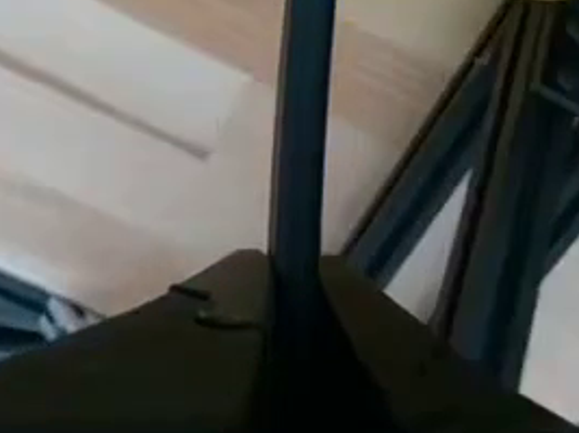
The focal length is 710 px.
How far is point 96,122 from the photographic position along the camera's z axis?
295 millimetres

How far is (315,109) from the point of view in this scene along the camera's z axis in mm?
89

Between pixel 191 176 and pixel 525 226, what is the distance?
146 millimetres

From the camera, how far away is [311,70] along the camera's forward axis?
8.8 cm

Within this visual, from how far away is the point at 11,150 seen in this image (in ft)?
0.986

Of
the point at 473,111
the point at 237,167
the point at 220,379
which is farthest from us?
the point at 237,167

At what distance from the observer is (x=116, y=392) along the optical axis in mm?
53

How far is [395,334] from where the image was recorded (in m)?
0.079

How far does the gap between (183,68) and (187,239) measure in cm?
8.1

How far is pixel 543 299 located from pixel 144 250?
0.184 m

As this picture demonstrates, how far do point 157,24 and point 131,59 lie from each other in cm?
1.8

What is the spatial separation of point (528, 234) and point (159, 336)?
0.554ft

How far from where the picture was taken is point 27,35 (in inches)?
10.89

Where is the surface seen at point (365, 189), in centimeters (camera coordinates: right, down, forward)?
(3.2, -1.2, 31.0)

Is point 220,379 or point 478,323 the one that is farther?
point 478,323

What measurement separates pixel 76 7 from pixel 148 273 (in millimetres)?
127

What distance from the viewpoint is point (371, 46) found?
28.1 centimetres

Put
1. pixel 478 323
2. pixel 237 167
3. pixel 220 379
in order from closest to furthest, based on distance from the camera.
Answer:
pixel 220 379 → pixel 478 323 → pixel 237 167

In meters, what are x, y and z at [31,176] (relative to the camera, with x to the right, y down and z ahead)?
(-0.116, -0.018, 0.307)

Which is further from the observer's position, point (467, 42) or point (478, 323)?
point (467, 42)

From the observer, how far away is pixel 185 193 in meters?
0.312

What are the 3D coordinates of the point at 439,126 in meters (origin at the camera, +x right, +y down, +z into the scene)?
(0.058, -0.036, 0.283)

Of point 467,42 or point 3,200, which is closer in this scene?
point 467,42
